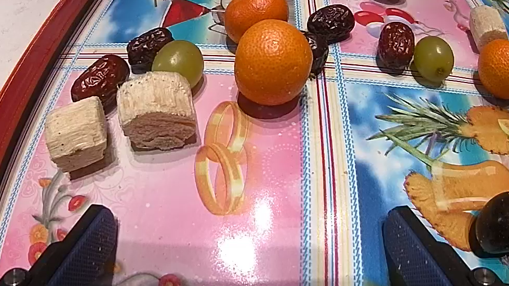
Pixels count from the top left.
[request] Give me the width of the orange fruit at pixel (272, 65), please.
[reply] I'd say 3.0 cm.
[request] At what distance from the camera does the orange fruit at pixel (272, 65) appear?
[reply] Around 12.2 cm.
